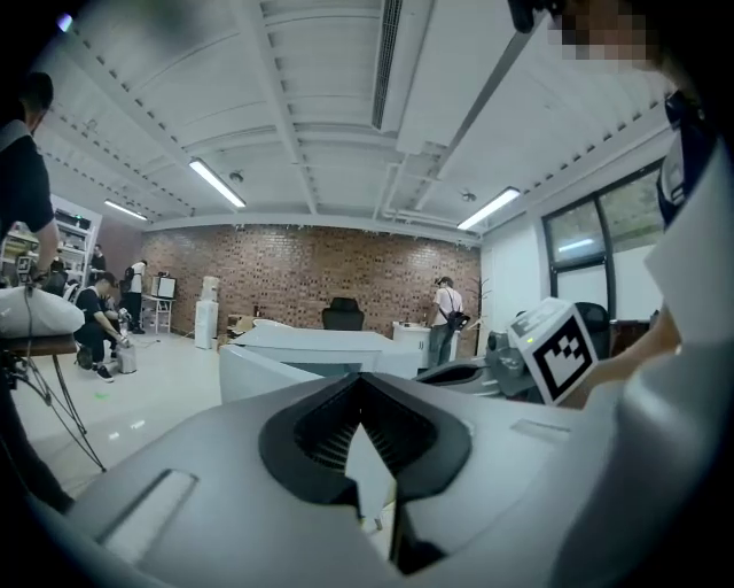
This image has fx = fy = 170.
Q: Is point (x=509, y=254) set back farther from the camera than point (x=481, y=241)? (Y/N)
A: N
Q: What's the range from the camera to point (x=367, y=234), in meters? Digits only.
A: 3.18
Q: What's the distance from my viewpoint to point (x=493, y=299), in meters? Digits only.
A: 2.84
